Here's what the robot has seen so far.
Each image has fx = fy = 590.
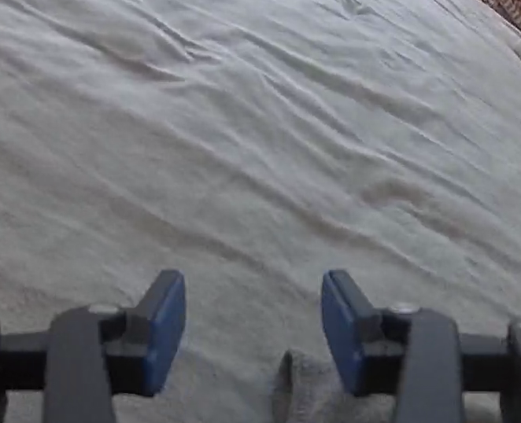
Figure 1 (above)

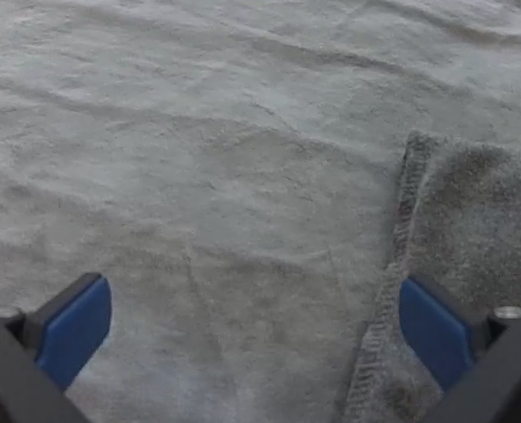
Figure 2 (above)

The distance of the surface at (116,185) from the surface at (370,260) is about 10.3 centimetres.
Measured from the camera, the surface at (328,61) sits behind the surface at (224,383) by 11.1 centimetres.
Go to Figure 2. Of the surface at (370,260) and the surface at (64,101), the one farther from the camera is the surface at (64,101).
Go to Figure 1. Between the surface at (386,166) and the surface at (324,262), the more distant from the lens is the surface at (386,166).
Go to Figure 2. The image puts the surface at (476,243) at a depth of 19.5 centimetres.
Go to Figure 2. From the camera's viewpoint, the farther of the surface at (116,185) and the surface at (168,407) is the surface at (116,185).
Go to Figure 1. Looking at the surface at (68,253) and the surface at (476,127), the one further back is the surface at (476,127).
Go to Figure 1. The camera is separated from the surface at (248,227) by 26.8 centimetres.
